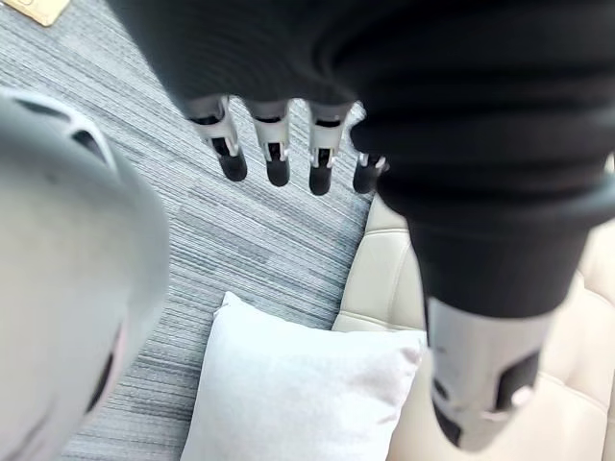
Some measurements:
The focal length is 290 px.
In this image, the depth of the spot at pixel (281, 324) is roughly 47.4 cm.
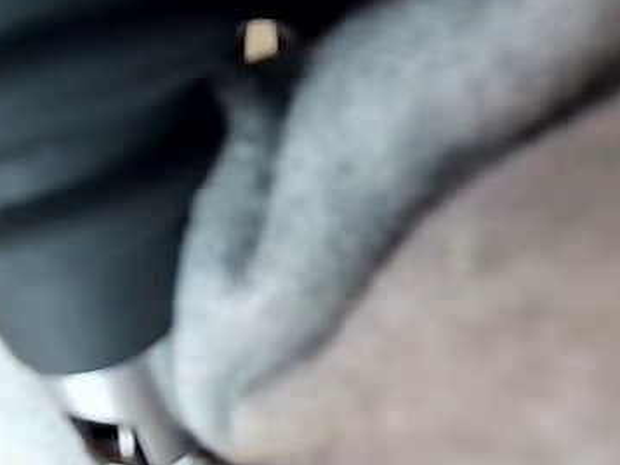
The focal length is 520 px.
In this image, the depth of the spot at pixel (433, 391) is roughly 6.8 cm.
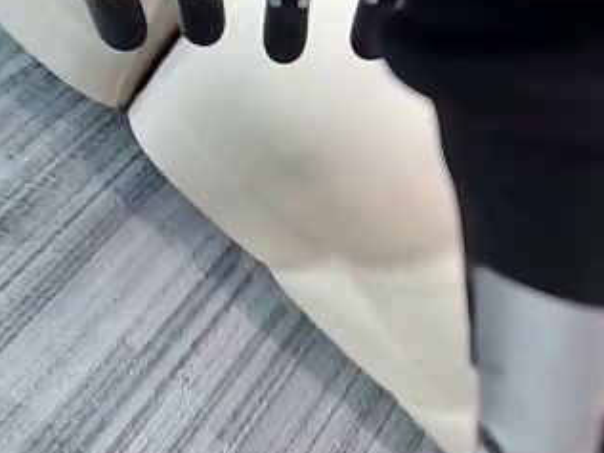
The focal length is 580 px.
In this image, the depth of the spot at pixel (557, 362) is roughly 7.5 cm.
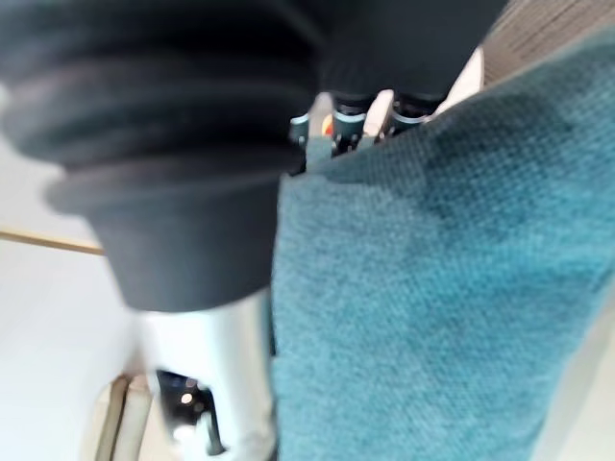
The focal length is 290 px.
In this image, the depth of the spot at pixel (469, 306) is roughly 10.3 cm.
